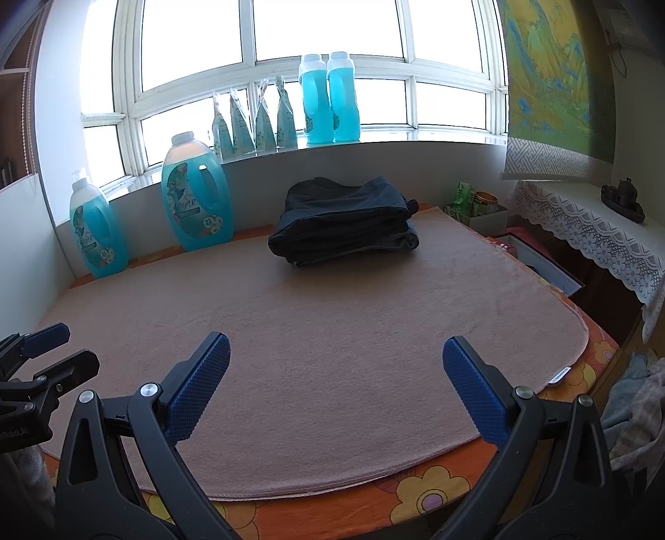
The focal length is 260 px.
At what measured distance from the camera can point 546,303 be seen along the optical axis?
0.310 m

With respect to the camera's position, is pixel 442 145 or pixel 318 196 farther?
pixel 442 145

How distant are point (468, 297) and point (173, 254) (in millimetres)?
658

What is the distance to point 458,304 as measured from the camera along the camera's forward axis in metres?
0.342

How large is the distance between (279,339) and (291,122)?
626 millimetres

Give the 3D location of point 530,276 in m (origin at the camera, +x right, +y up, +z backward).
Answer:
(0.364, -0.015, -0.375)

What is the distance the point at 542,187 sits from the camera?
67.6 cm

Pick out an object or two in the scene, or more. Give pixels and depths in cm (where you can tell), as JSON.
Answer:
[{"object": "pink blanket", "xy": [333, 325], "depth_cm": 32.9}, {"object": "lace-covered shelf", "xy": [594, 232]}]

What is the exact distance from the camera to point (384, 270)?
1.415ft

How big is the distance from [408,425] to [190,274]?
466mm

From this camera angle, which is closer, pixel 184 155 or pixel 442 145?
pixel 184 155

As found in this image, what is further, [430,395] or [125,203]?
[125,203]

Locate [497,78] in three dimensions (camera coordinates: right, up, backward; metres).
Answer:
(1.177, 1.359, -1.171)

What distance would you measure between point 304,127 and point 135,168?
1.065 metres

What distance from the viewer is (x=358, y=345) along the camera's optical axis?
297 mm

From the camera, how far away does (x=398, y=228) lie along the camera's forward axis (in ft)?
1.445

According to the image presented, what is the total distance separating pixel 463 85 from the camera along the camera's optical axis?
4.034ft

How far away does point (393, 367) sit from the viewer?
0.264m
